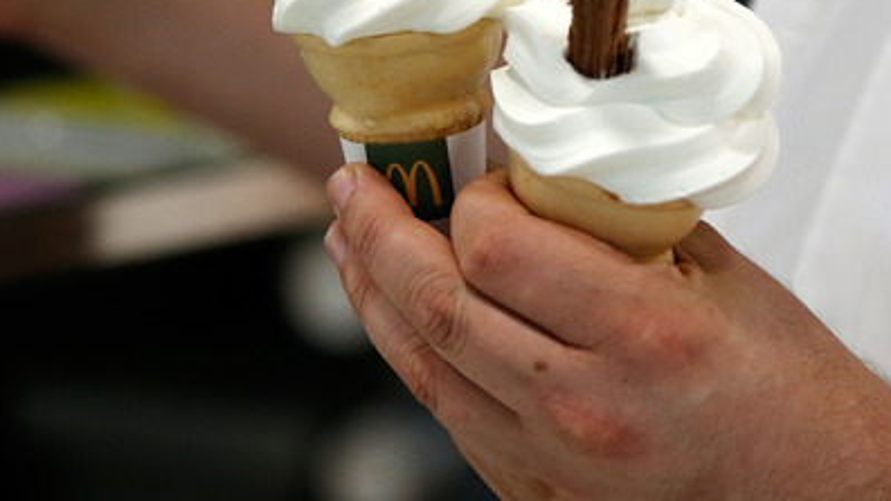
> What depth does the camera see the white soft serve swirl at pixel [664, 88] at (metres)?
0.595
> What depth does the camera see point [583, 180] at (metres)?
0.596
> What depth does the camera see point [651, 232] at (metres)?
0.602
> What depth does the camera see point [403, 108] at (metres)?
0.628
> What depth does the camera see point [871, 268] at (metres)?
0.740
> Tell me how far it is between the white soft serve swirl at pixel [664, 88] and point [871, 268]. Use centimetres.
17.2
